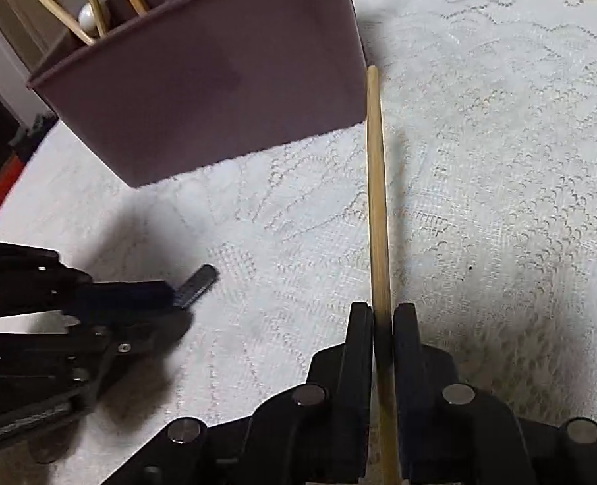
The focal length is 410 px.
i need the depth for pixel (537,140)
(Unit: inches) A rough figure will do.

approx. 7 in

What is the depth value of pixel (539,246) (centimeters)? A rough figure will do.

approx. 15 cm

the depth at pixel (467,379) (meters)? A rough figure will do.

approx. 0.14 m

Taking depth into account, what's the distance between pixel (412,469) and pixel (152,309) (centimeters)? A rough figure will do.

approx. 15 cm

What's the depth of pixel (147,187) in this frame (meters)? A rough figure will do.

approx. 0.26 m

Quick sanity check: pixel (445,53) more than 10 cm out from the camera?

yes

